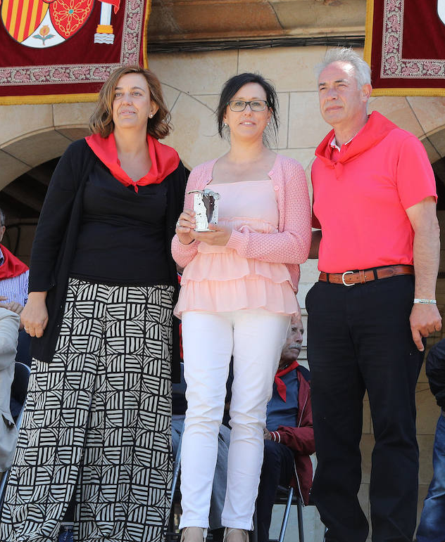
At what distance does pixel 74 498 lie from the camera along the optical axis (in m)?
3.69

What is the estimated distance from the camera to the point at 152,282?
12.2 ft

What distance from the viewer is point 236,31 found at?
273 inches

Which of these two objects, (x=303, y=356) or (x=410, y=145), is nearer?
(x=410, y=145)

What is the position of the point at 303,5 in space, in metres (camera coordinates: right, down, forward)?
(0.58, -1.91, 6.66)

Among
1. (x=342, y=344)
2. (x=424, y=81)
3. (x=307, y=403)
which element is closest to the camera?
(x=342, y=344)

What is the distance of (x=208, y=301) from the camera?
11.4ft

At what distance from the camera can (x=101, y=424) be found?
3.67 metres

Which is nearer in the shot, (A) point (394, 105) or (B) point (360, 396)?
(B) point (360, 396)

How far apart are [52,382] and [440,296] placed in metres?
6.81

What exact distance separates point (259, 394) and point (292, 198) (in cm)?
78

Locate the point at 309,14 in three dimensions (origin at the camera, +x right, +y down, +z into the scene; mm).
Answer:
(631, -1864, 6720)

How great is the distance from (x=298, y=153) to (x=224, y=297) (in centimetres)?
332

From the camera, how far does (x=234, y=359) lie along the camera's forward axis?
3511 millimetres

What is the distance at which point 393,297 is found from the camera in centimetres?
338

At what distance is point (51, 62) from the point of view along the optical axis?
662cm

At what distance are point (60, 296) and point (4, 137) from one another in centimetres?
381

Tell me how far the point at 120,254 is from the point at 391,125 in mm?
1192

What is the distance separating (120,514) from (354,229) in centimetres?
141

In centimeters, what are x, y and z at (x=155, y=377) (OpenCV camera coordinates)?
(-27, 42, 368)

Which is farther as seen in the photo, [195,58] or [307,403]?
[195,58]

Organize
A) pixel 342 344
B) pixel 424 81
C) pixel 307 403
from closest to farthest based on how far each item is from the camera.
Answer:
pixel 342 344 < pixel 307 403 < pixel 424 81

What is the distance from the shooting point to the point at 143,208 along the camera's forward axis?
374 centimetres
